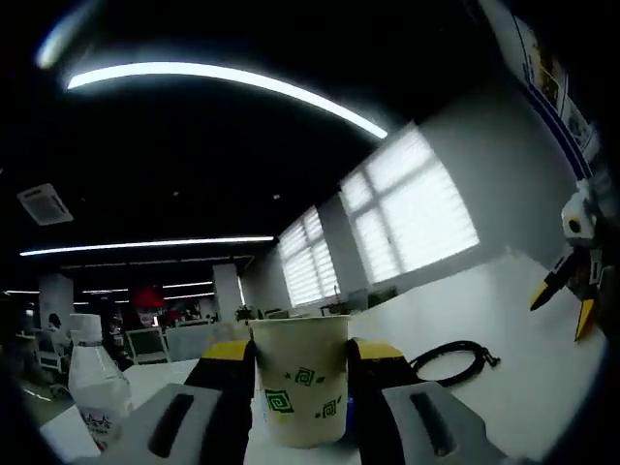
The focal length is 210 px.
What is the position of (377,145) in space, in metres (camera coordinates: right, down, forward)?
(1.032, -1.461, 2.599)

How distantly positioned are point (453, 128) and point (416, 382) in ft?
8.697

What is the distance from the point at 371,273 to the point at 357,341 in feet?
9.706

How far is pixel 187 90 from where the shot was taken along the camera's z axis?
4.095 ft

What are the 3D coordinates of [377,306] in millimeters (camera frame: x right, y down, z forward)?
(500, 423, 1343)

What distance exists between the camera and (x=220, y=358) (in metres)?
0.082

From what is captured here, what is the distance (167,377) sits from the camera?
0.470m

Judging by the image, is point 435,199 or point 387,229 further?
point 387,229

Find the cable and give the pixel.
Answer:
(457, 358)

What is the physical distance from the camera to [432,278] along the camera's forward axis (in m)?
2.071

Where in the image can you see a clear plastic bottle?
[95,386]

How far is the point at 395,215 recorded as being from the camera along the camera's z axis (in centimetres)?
249.1

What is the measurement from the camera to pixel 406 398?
4.9 cm

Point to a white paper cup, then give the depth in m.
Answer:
(299, 390), 0.094 m

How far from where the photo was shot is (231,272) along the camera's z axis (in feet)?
19.216

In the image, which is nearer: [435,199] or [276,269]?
[435,199]

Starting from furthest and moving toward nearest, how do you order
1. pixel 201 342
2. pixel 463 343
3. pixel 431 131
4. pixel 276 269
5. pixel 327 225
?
1. pixel 276 269
2. pixel 327 225
3. pixel 431 131
4. pixel 201 342
5. pixel 463 343

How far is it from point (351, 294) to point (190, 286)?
15.505 ft

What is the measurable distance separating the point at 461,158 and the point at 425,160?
483 millimetres

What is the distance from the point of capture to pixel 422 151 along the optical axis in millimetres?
2026
